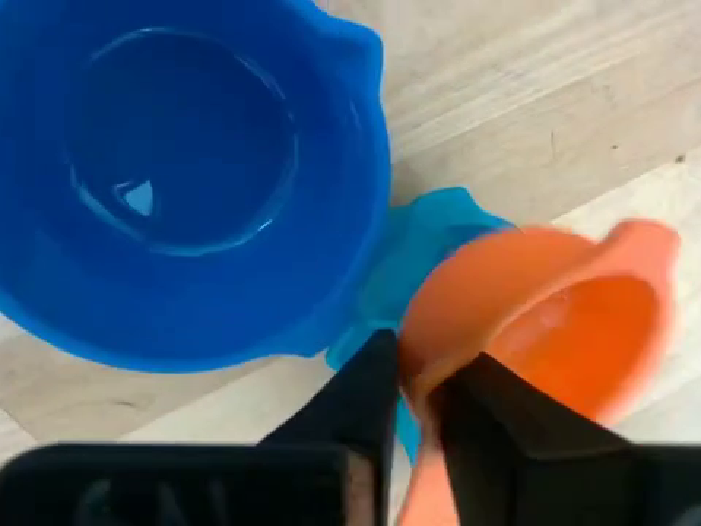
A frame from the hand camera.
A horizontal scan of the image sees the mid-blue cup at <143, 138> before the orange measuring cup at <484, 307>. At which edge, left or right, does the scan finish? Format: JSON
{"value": "right"}

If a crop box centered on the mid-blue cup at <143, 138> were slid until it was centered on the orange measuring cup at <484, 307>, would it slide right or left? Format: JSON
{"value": "right"}

